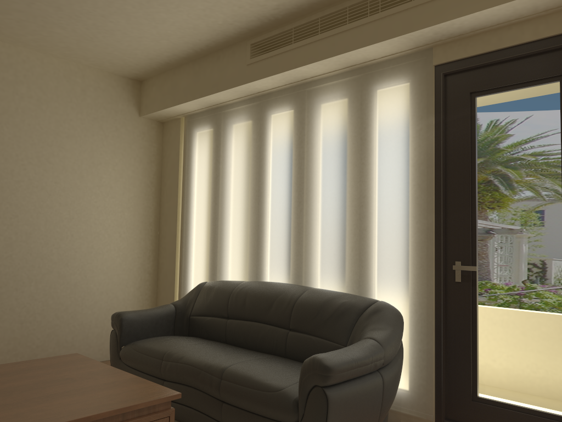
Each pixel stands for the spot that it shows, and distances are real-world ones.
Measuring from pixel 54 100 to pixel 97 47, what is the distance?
2.34 feet

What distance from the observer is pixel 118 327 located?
3.94 meters

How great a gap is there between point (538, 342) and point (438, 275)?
683 millimetres

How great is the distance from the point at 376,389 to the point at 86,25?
3.56m

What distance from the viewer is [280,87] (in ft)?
13.9

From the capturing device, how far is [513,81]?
9.76 ft

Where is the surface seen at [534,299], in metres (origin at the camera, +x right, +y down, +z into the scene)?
(1.48, 0.52, 2.85)

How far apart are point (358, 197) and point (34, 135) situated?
310 centimetres

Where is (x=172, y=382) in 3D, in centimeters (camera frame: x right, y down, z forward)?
(-77, 120, 342)

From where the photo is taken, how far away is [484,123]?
312cm

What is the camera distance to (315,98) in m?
4.01

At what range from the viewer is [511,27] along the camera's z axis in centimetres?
297

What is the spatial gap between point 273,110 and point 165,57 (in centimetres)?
124

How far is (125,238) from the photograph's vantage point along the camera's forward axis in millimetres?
5216

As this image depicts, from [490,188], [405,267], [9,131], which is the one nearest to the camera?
[490,188]

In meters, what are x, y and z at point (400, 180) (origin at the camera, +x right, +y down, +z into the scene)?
(0.84, -0.21, 3.42)

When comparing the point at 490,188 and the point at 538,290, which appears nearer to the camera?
the point at 538,290

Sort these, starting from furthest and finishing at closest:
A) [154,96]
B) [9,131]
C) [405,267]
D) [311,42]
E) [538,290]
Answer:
[154,96] → [9,131] → [311,42] → [405,267] → [538,290]

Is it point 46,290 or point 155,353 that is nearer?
point 155,353

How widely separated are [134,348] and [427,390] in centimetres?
218

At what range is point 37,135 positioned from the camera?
4.59m

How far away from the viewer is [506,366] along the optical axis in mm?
2934

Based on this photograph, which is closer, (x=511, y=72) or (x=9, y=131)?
(x=511, y=72)
